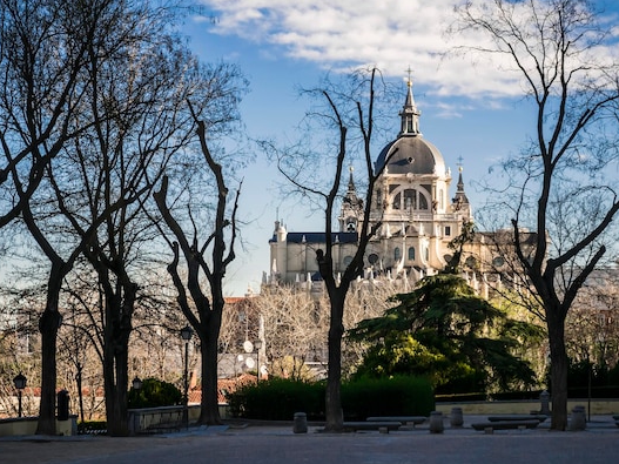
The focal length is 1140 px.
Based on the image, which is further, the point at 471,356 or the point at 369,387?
the point at 471,356

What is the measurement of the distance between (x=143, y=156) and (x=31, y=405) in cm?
3546

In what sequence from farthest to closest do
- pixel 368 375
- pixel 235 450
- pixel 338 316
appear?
pixel 368 375 → pixel 338 316 → pixel 235 450

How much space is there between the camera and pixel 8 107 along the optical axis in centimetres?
2261

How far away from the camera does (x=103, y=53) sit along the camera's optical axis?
23.9 meters

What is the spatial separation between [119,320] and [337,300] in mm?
5345

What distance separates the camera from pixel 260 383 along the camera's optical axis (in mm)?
35378

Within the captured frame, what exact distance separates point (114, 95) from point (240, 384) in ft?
55.7

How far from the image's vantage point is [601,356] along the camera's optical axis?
152 feet

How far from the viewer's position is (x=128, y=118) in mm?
25788

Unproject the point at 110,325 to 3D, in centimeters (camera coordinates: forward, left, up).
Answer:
(2716, 472, -224)

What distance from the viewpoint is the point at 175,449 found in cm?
1871

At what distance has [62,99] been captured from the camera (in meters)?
20.6

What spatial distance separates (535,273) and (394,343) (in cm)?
1949

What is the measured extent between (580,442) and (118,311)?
12477 millimetres

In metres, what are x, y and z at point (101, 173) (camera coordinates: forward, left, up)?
(26.01, 4.74, 1.34)

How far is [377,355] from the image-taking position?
44.3 meters

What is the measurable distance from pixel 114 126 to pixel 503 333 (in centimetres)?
2581

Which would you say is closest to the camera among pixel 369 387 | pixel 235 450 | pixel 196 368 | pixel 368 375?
pixel 235 450

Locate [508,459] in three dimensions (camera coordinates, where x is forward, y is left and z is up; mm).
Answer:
(15609, -2719, -3122)

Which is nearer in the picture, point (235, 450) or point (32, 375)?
point (235, 450)

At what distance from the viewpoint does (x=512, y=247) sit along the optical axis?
59107mm
